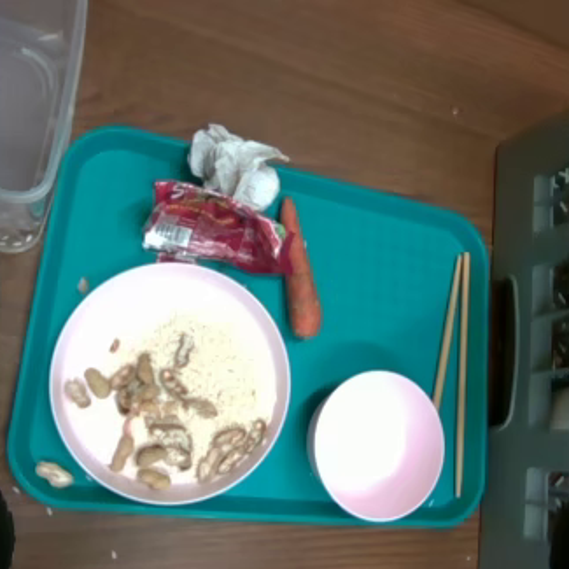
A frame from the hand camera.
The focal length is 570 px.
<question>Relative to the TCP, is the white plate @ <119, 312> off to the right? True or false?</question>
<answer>False.</answer>
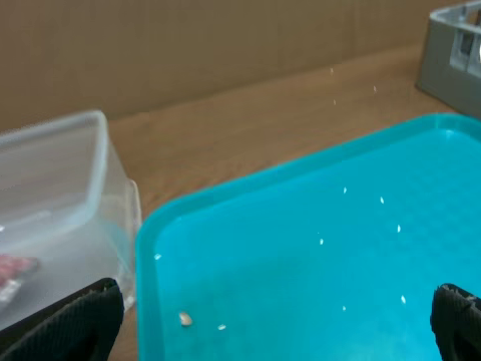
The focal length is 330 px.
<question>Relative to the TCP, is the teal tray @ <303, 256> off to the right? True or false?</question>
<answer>True.</answer>
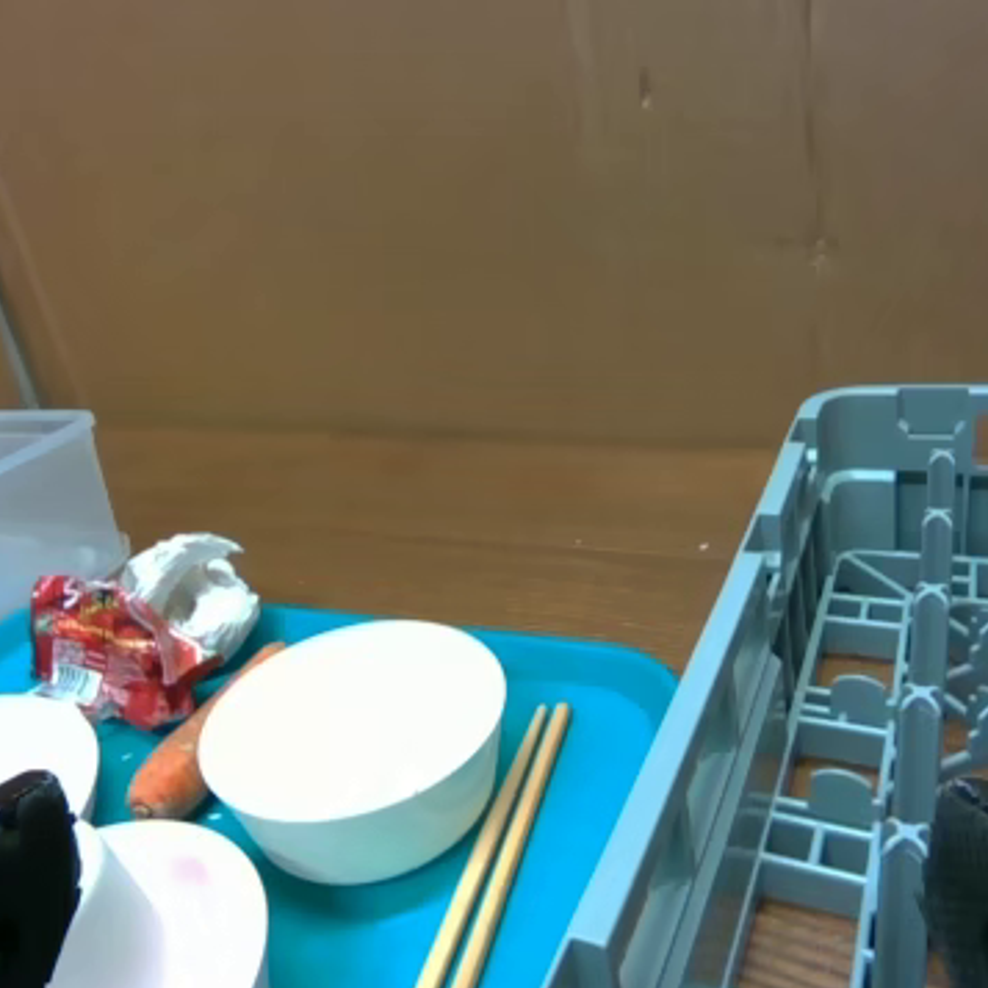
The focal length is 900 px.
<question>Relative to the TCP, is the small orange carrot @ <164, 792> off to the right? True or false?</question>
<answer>False.</answer>
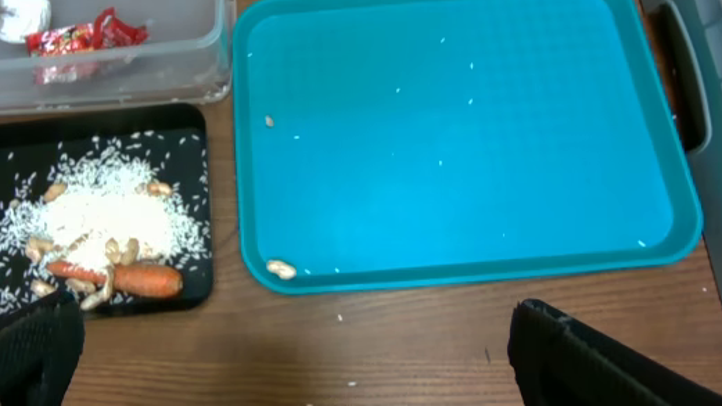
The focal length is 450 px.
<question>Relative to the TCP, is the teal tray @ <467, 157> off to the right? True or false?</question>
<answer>True.</answer>
